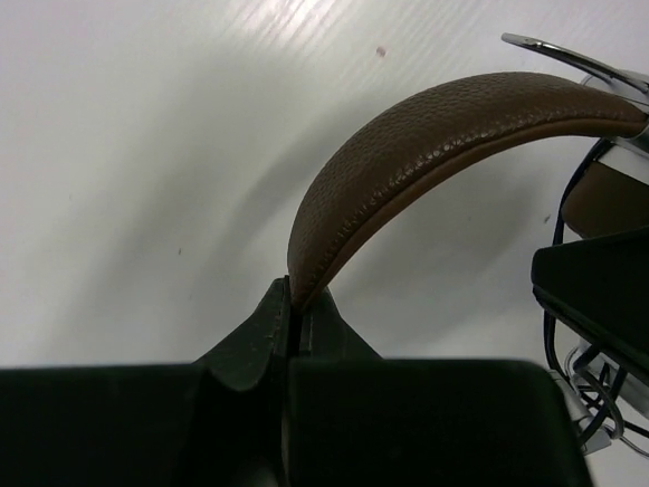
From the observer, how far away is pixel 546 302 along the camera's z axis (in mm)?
130

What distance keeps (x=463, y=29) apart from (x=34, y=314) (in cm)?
27.0

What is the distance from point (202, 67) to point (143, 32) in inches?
1.14

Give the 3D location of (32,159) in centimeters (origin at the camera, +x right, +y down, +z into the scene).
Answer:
(-14.0, -4.1, 20.7)

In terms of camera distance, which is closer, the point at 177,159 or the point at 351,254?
the point at 351,254

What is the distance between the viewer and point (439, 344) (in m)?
0.284

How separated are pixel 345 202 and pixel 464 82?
0.147 feet

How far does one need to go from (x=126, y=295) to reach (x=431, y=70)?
7.92 inches

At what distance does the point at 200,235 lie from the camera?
234mm

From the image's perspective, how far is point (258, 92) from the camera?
211 mm

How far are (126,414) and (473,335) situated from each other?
0.922 feet

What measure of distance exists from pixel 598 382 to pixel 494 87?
0.122m

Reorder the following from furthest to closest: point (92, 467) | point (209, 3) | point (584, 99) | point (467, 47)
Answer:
point (467, 47)
point (209, 3)
point (584, 99)
point (92, 467)

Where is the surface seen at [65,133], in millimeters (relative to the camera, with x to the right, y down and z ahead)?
(-123, -52, 205)

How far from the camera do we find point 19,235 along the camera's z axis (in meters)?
0.220

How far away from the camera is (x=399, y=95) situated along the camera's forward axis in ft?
0.724

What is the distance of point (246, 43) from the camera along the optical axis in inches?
7.93

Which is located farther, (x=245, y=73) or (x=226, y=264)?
(x=226, y=264)

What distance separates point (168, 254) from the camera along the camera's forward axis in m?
0.235

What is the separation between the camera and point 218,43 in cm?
20.0

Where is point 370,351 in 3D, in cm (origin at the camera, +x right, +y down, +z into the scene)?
(0.9, 2.1, 8.7)

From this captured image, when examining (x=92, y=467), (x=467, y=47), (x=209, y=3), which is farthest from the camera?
(x=467, y=47)

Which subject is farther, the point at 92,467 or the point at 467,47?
the point at 467,47
